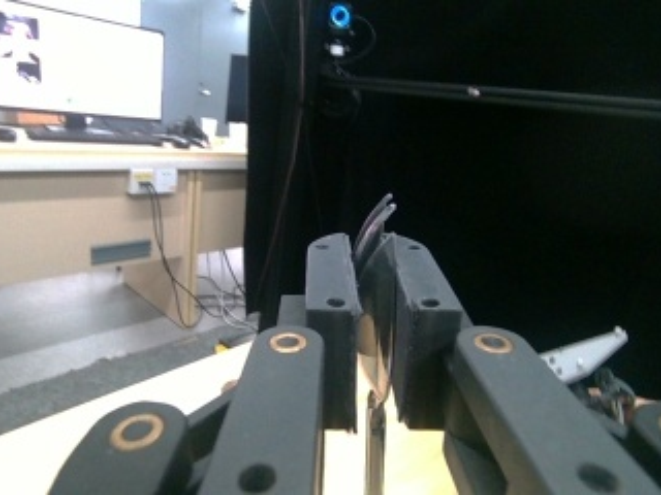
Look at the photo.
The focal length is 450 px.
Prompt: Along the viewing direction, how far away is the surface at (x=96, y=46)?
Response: 161 cm

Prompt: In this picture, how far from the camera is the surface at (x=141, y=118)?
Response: 181 cm

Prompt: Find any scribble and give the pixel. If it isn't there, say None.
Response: None

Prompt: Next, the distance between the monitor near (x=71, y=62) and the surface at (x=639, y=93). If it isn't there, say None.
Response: 173 cm

